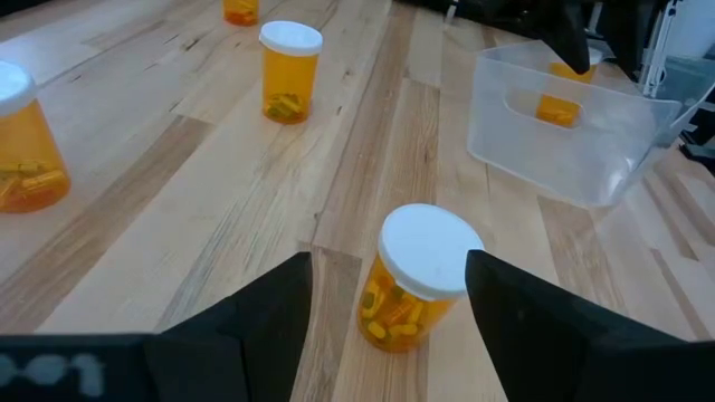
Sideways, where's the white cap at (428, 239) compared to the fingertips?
Right 1.9 cm.
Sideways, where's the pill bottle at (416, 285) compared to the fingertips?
Right 1.2 cm.
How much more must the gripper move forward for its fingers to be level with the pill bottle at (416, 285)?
2.6 cm.
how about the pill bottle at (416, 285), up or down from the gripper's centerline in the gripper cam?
Down.
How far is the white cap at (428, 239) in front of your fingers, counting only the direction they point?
4.4 cm.
